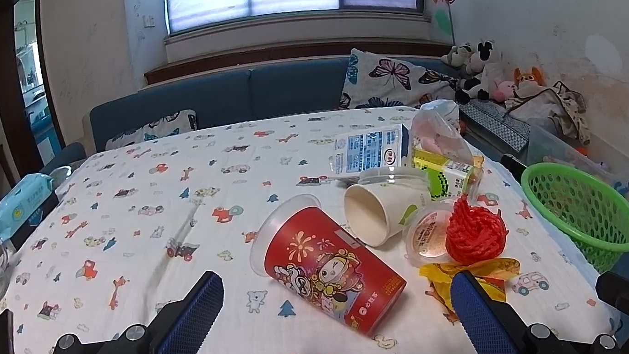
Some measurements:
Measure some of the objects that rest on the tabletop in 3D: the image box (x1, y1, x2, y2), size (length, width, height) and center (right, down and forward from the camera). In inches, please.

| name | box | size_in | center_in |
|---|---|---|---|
| red paper cup | [250, 194, 406, 335] | [4.4, 2.7, 3.2] | [0.3, 3.3, 8.6] |

